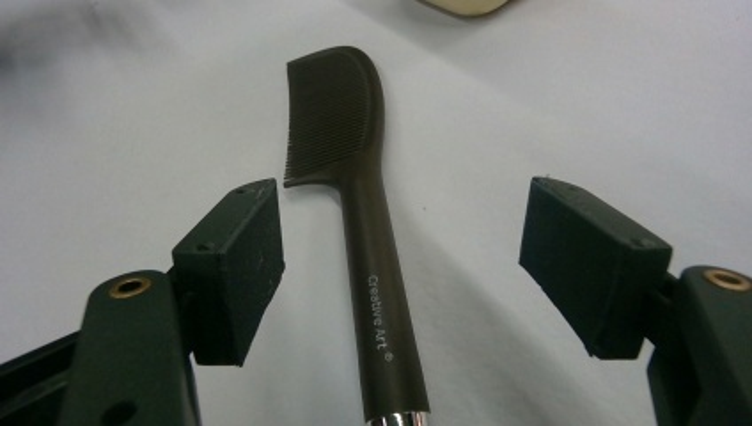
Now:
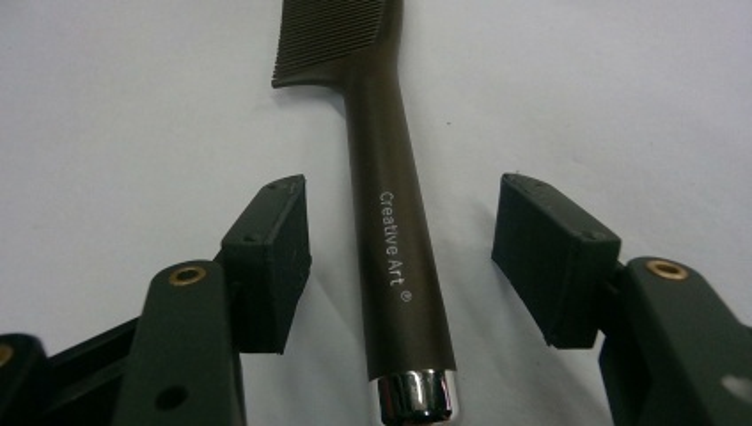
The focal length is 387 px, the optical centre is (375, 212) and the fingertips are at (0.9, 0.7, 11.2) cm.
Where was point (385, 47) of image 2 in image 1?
[370, 151]
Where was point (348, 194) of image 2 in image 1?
[345, 274]
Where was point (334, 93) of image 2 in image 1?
[332, 189]
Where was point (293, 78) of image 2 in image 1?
[300, 179]
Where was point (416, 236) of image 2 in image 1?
[396, 310]
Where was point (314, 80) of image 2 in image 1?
[317, 180]
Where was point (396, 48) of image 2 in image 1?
[379, 151]
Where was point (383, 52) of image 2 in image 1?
[369, 156]
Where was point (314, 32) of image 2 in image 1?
[315, 140]
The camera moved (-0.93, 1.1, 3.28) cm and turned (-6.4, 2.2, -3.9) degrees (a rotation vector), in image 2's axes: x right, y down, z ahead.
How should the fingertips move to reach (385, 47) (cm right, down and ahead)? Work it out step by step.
Match in image 1: (370, 151)
Lens distortion: small
With the camera's turn undone = (370, 151) rotated by (6.4, -2.2, 3.9) degrees = (361, 105)
Disparity in y = 105 − 47 = 58 px
Pixels from centre = 105 − 212 = -107 px
Depth = (focal length × move down − pixels from centre × move ahead) / disparity = (387 × 1.1 − (-107) × 3.28) / 58 = (425.7 − (-350.96)) / 58 = 776.66 / 58 = 13.4 cm
Right of the camera = (x − centre x) × depth / focal length = (385 − 375) × 13.4 / 387 = 0.3 cm
Down from the camera = (y − centre y) × depth / focal length = (47 − 212) × 13.4 / 387 = -5.7 cm
From the fingertips = (right, down, depth) − fingertips = (0.3, -5.7, 13.4) − (0.9, 0.7, 11.2) = (-0.6, -6.4, 2.2) cm
Between the fingers? no
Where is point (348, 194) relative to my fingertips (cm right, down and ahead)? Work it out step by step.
Match in image 1: (345, 274)
Lens distortion: small
With the camera's turn undone = (345, 274) rotated by (6.4, -2.2, 3.9) degrees = (328, 228)
Disparity in y = 228 − 194 = 34 px
Pixels from centre = 228 − 212 = 16 px
Depth = (focal length × move down − pixels from centre × move ahead) / disparity = (387 × 1.1 − 16 × 3.28) / 34 = (425.7 − 52.48) / 34 = 373.22 / 34 = 11.0 cm
Right of the camera = (x − centre x) × depth / focal length = (348 − 375) × 11.0 / 387 = -0.8 cm
Down from the camera = (y − centre y) × depth / focal length = (194 − 212) × 11.0 / 387 = -0.5 cm
From the fingertips = (right, down, depth) − fingertips = (-0.8, -0.5, 11.0) − (0.9, 0.7, 11.2) = (-1.7, -1.2, -0.2) cm
Between the fingers? maybe
